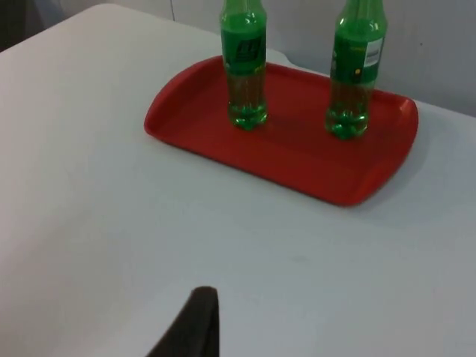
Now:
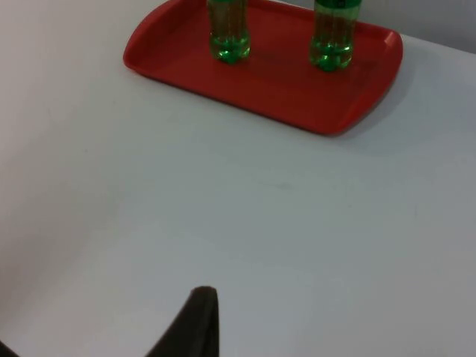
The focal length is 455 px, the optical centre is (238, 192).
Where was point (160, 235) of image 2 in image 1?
[175, 311]
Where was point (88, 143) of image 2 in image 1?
[107, 211]
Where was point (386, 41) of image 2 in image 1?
[401, 109]
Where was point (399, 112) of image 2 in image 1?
[416, 183]
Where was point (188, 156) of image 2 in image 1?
[205, 226]
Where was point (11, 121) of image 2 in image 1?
[34, 188]
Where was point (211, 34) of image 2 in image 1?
[230, 102]
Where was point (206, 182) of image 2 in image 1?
[222, 254]
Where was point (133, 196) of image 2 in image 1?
[149, 268]
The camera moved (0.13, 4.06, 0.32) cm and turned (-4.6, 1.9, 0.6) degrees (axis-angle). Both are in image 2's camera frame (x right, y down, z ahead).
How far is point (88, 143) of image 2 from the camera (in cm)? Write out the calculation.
In image 1: (107, 211)
Lens distortion: small
Without the rotation = (107, 211) rotated by (4.6, -1.9, -0.6) degrees = (91, 176)
Disparity in y = 176 - 143 = 33 px
Pixels from centre = 176 - 192 = -16 px
Depth = (focal length × move down - pixels from centre × move ahead) / disparity = (455 × 4.06 - (-16) × 0.32) / 33 = (1847.3 - (-5.12)) / 33 = 1852.42 / 33 = 56.1 cm
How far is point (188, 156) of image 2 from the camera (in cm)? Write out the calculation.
In image 1: (205, 226)
Lens distortion: small
Without the rotation = (205, 226) rotated by (4.6, -1.9, -0.6) degrees = (190, 190)
Disparity in y = 190 - 156 = 34 px
Pixels from centre = 190 - 192 = -2 px
Depth = (focal length × move down - pixels from centre × move ahead) / disparity = (455 × 4.06 - (-2) × 0.32) / 34 = (1847.3 - (-0.64)) / 34 = 1847.94 / 34 = 54.4 cm
